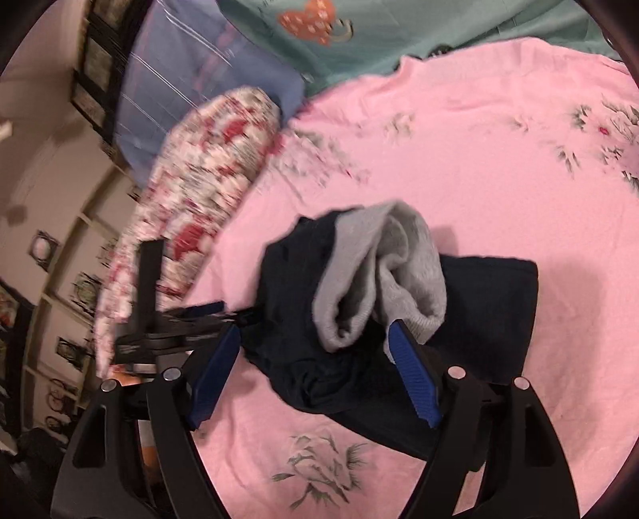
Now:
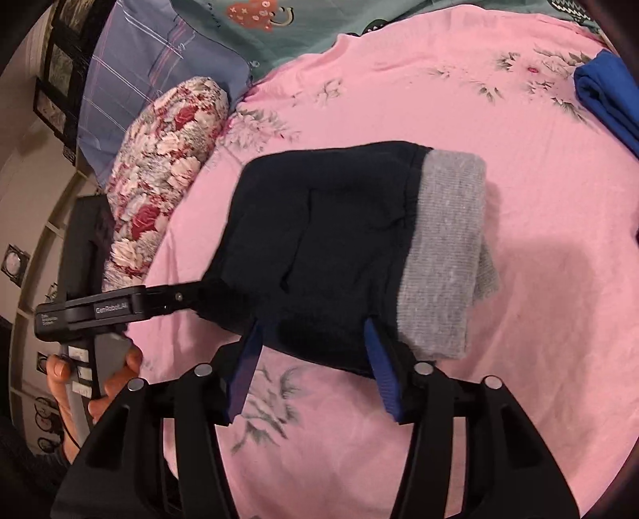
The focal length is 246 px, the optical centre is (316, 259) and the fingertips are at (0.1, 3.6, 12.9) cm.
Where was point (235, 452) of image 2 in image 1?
[294, 508]
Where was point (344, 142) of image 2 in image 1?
[420, 196]
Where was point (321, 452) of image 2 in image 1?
[380, 515]
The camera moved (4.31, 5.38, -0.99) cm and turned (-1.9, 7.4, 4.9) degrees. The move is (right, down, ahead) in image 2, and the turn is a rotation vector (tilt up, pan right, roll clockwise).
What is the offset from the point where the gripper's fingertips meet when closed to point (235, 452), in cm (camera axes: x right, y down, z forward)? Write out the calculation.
Match in image 1: (294, 508)
Lens distortion: too large to triangulate
Depth by eye ≈ 13.8 cm
Right of the camera ≈ -6.3 cm
Down from the camera ≈ 14.9 cm
Offset = (right, down, depth) − fingertips = (-6.3, 14.9, 13.8) − (0.1, 3.6, 12.9) = (-6.4, 11.3, 0.9) cm
Between the fingers? no
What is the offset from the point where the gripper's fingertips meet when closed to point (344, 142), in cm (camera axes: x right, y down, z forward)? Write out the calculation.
Match in image 1: (420, 196)
Lens distortion: too large to triangulate
Depth by eye ≈ 26.0 cm
Right of the camera ≈ 3.1 cm
Down from the camera ≈ -13.6 cm
Offset = (right, down, depth) − fingertips = (3.1, -13.6, 26.0) − (0.1, 3.6, 12.9) = (3.0, -17.2, 13.1) cm
Between the fingers? no
